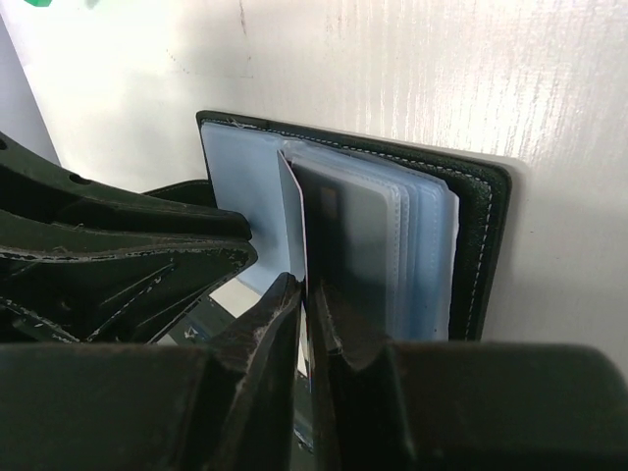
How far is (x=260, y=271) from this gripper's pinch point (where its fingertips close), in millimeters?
62

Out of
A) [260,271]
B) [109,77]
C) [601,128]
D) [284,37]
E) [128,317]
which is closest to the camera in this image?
[601,128]

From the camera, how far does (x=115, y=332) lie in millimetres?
176

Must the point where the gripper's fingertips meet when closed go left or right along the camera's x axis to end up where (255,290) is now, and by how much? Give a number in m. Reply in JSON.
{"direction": "left", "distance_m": 0.030}

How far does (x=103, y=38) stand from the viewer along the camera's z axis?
10.68 inches

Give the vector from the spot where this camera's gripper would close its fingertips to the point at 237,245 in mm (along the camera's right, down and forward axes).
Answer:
(-32, -12, 30)

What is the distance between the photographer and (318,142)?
0.14 m

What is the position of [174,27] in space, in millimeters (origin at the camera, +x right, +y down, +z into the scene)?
(-70, -104, 194)

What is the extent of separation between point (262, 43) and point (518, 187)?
108mm

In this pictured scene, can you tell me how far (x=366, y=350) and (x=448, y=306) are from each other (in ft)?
0.17

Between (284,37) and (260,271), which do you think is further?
(260,271)

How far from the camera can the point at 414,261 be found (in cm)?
11.2

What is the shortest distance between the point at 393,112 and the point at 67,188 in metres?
0.14

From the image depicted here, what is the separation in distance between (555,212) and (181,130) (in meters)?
0.20

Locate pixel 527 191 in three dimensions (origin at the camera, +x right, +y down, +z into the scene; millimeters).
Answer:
(54, -10, 96)

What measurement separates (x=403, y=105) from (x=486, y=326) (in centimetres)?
7.3

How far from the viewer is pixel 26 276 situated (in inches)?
5.81

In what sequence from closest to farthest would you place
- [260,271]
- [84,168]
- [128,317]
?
1. [128,317]
2. [260,271]
3. [84,168]

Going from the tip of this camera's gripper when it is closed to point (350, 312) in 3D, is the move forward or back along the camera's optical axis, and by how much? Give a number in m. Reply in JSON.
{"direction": "back", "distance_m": 0.050}

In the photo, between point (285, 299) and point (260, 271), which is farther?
point (260, 271)

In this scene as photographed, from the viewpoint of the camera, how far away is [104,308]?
170 mm

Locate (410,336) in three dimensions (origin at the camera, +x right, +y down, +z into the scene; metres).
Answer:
(0.033, 0.034, 0.127)

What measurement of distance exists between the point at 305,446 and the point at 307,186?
213 mm

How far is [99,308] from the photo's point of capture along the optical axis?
0.17m

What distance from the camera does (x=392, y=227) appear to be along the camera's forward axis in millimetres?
111

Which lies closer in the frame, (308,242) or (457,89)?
(457,89)

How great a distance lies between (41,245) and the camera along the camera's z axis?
13.8cm
